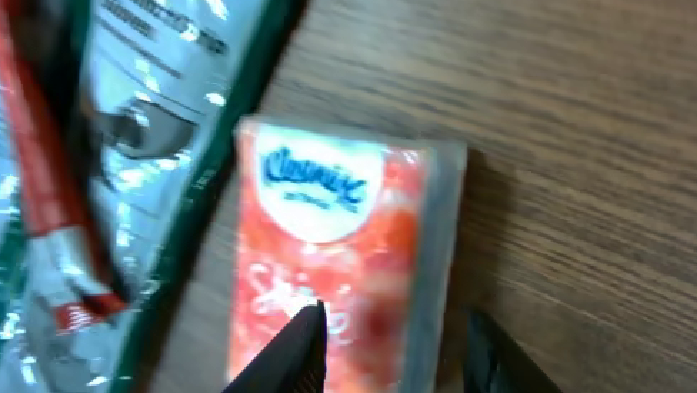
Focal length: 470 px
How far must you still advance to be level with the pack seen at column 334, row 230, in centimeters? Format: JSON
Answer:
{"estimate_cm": 1.9}
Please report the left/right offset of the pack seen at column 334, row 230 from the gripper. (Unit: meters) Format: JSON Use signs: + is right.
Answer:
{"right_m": -0.014}
